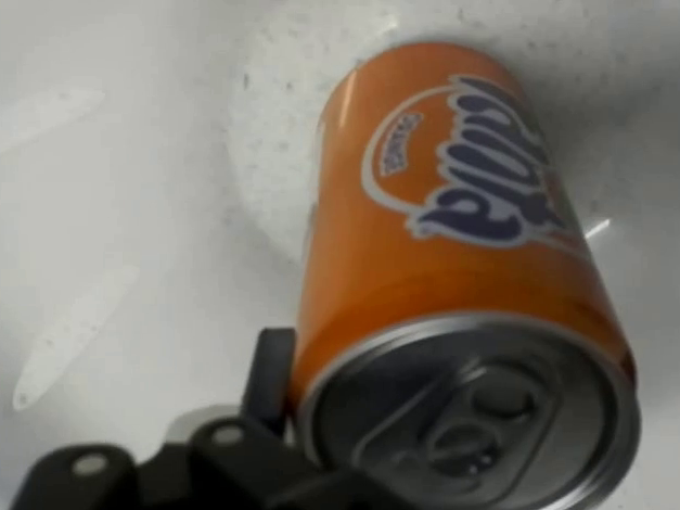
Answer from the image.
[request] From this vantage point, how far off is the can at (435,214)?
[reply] 135 mm
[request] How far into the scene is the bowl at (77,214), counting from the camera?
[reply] 186 mm
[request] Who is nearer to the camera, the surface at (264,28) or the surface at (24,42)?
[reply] the surface at (24,42)
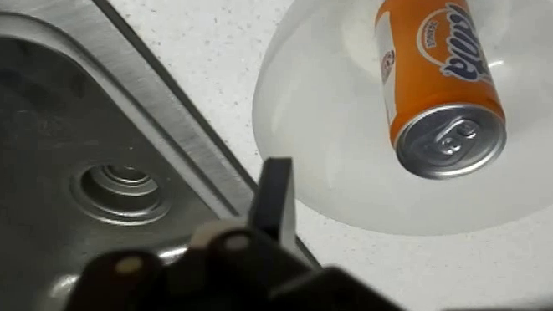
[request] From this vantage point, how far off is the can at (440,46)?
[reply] 296 mm
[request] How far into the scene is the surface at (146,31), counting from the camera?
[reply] 378 mm
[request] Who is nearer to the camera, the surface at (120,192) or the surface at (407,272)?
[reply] the surface at (407,272)
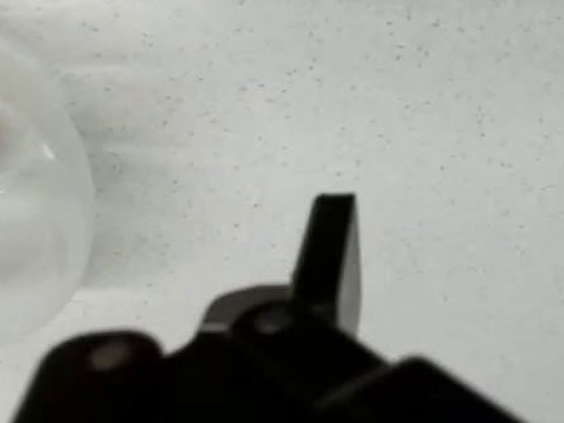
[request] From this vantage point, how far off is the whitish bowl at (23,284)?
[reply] 562 mm
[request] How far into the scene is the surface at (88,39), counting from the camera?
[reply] 525 mm
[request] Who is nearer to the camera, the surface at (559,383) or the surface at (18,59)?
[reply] the surface at (18,59)
